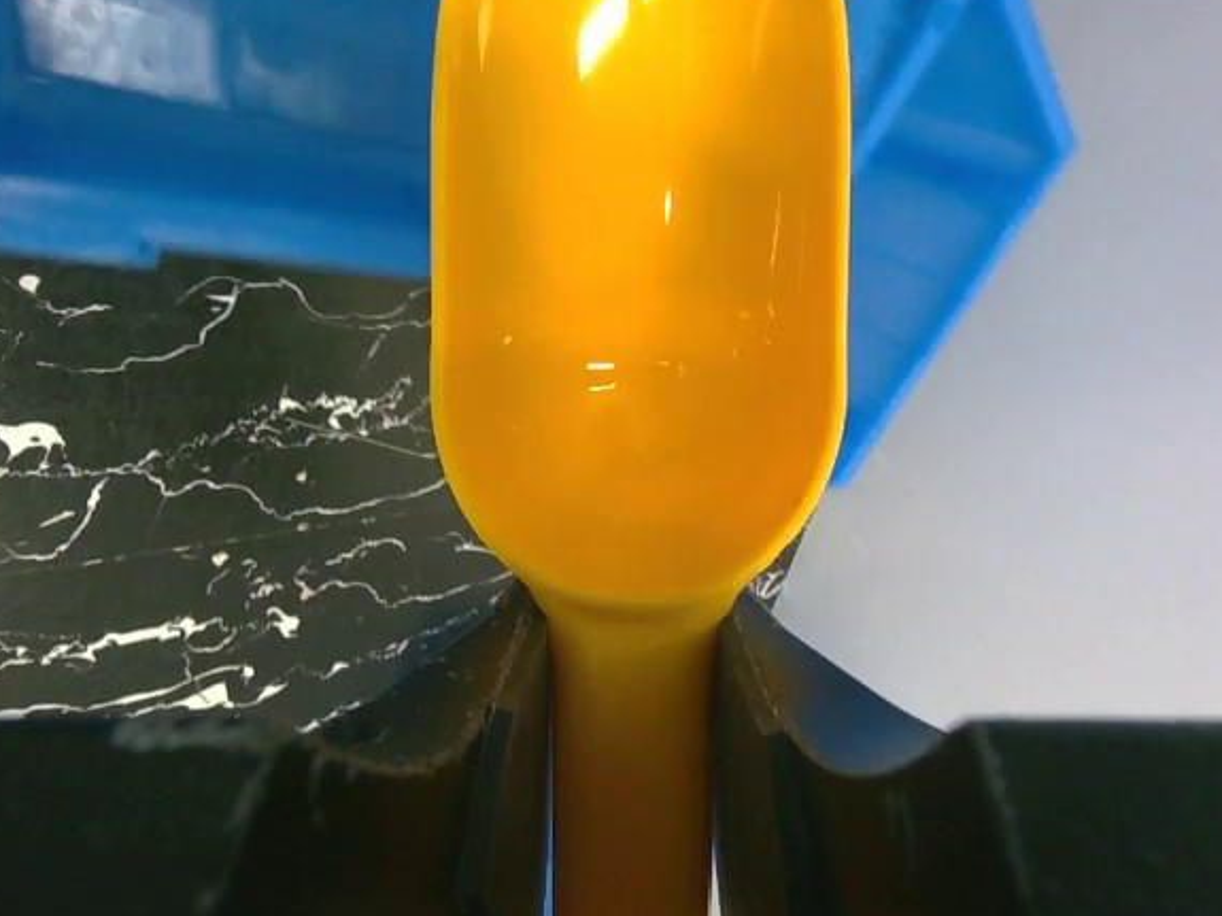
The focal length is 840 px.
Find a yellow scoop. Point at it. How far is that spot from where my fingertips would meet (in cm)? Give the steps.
Where the fingertips would meet: at (629, 564), depth ≈ 14.9 cm
Yellow scoop: at (642, 90), depth ≈ 10.5 cm
Ahead = object depth - fingertip depth = 10.5 - 14.9 = -4.4 cm
Right of the fingertips ≈ 0.2 cm
Down from the fingertips ≈ -6.5 cm
Distance = sqrt(ahead^2 + right^2 + down^2) = sqrt((-4.4)^2 + 0.2^2 + (-6.5)^2) = 7.9 cm
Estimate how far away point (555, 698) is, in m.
0.117
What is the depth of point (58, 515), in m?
0.303
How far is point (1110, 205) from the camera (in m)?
0.486
